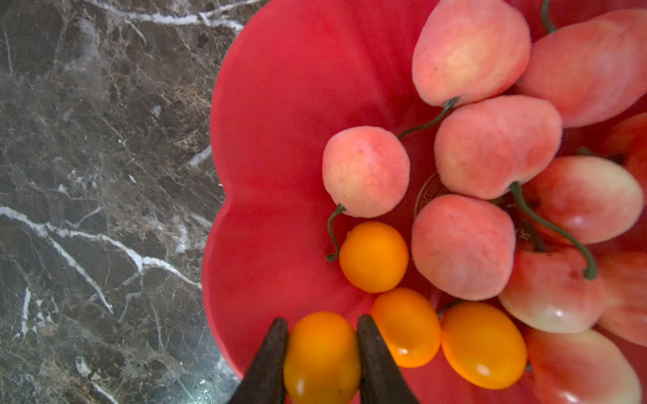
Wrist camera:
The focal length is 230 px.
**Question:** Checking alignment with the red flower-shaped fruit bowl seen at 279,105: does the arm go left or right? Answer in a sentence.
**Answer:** Relative to the gripper, the red flower-shaped fruit bowl seen at 279,105 is on the left.

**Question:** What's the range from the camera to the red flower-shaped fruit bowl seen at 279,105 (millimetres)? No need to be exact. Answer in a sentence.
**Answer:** The depth of the red flower-shaped fruit bowl seen at 279,105 is 104mm.

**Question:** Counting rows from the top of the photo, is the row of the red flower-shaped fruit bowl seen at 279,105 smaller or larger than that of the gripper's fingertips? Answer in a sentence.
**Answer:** The row number is smaller for the red flower-shaped fruit bowl seen at 279,105.

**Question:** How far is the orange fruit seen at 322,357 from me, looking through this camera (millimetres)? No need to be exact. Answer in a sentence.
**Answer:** The distance from the camera to the orange fruit seen at 322,357 comes out to 79mm.

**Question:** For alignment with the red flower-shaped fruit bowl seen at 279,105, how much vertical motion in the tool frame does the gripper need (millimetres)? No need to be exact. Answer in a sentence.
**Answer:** The gripper-frame vertical offset from the gripper line to the red flower-shaped fruit bowl seen at 279,105 comes out to 78mm up.

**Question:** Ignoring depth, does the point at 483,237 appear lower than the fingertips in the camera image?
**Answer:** No.

